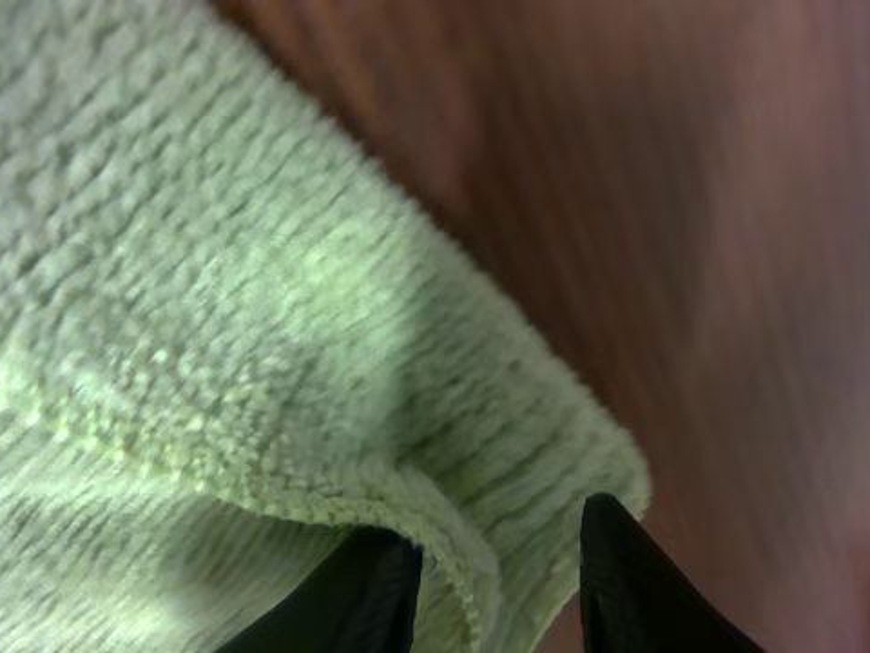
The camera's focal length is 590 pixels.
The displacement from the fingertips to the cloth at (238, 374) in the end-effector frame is 3.7 centimetres to the left, 2.9 centimetres up and 0.2 centimetres forward.
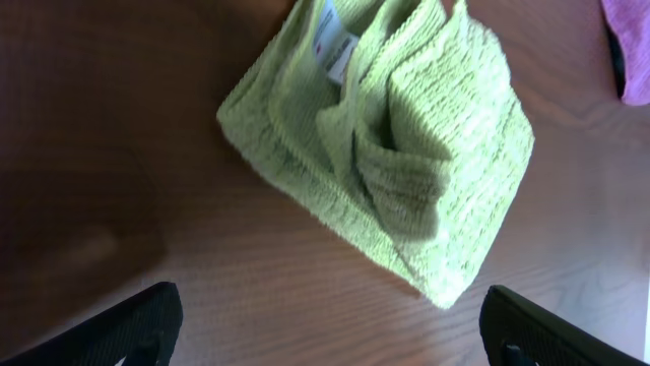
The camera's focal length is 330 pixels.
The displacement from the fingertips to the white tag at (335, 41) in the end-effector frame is 0.4 centimetres to the right, 6.5 centimetres up and 7.4 centimetres forward.
